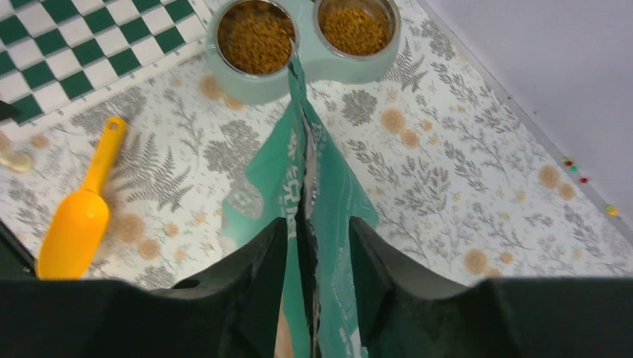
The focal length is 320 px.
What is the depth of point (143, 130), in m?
0.47
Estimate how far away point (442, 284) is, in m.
0.07
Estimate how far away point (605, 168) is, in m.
0.53
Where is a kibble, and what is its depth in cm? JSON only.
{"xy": [260, 48], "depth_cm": 47.3}
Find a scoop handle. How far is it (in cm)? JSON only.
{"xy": [113, 134], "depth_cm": 44.0}
